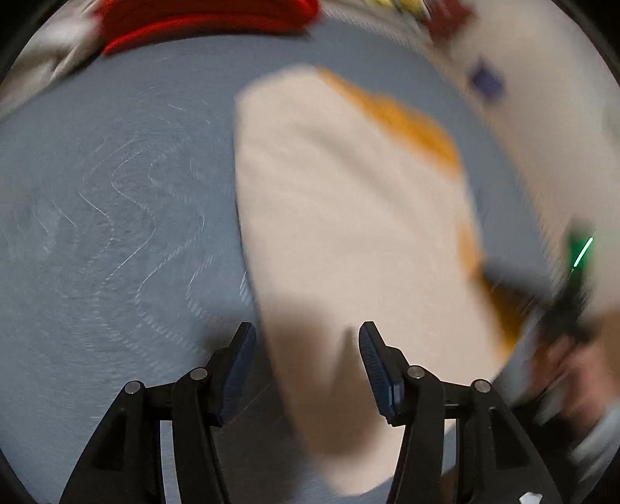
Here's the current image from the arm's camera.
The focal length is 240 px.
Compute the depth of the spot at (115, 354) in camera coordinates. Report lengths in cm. The camera is 11.1 centimeters from the spot at (115, 354).
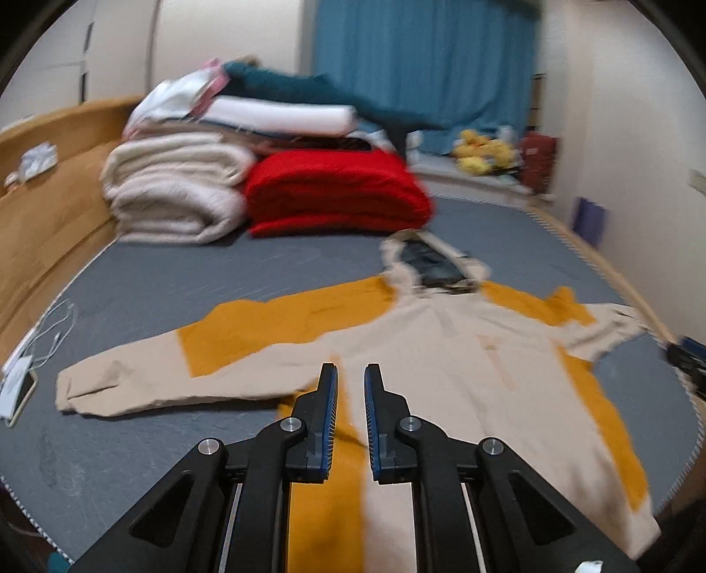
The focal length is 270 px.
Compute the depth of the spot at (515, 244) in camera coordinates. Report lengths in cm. The camera is 94.1 centimeters from the spot at (515, 244).
